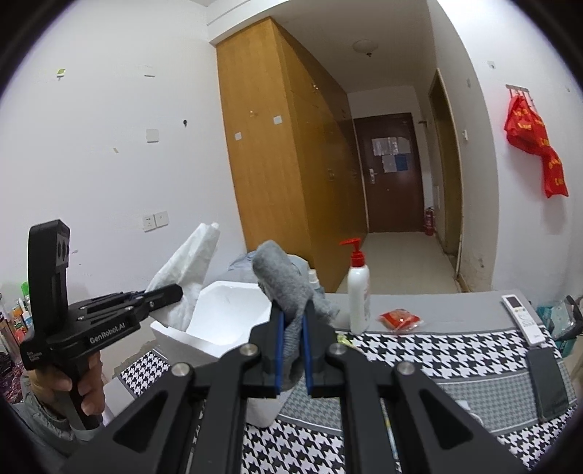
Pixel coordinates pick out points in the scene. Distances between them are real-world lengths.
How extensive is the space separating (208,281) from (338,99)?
2852mm

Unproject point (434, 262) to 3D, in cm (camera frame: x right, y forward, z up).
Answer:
(167.6, 223.9, -17.1)

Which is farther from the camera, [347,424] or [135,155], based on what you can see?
[135,155]

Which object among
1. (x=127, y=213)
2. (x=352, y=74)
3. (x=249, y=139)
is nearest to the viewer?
(x=127, y=213)

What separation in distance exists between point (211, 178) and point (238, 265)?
2.250 ft

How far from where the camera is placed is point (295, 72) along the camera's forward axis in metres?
1.422

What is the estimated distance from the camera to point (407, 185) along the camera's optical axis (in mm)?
3280

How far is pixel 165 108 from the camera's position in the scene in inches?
42.50

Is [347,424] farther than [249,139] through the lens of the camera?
No

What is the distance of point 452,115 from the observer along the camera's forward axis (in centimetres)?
130.7

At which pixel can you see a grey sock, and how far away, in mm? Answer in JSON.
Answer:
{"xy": [281, 280], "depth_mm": 108}

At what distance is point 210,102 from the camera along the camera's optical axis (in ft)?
4.635

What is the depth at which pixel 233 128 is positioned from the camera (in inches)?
60.57

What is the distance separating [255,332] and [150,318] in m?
1.325

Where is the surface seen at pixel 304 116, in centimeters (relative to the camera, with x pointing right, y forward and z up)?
(10.2, 154.3, 104.1)

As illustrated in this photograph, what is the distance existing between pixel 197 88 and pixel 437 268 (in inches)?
112.94

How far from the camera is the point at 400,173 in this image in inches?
128.56

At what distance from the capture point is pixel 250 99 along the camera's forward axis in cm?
139.5
